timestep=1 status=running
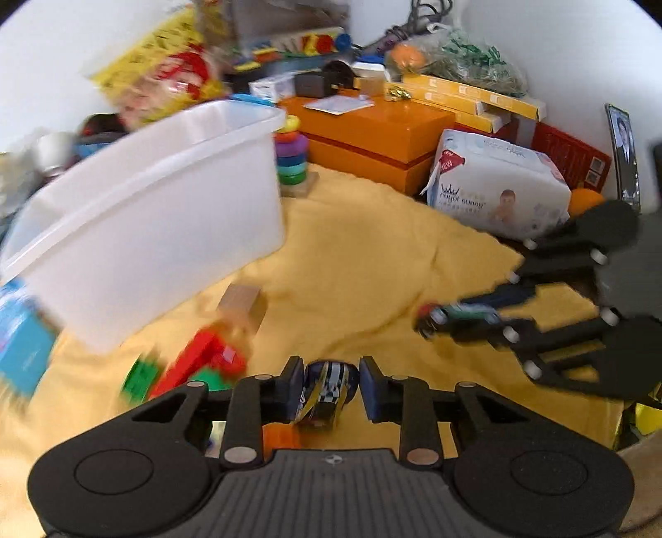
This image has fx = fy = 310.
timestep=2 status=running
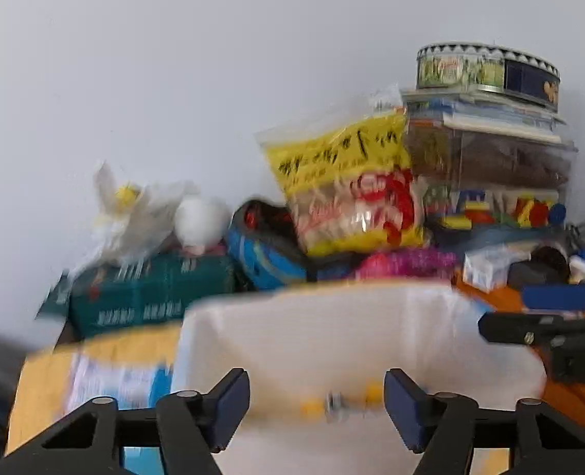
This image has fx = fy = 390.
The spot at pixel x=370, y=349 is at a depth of 39.2 centimetres.
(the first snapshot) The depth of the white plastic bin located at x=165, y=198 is 20.2 centimetres.
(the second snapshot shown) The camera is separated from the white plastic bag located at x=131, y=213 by 54.6 centimetres.
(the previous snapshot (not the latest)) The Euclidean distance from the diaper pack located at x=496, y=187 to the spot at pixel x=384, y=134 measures 14.9 centimetres.
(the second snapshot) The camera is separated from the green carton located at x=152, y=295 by 54.5 centimetres.
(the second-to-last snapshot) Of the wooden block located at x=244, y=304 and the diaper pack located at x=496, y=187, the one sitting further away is the diaper pack.
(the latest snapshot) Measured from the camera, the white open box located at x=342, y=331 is 38.2 centimetres away.
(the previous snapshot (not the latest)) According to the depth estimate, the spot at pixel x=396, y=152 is 34.2 centimetres from the camera.
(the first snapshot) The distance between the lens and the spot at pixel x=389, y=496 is 4.7 centimetres.
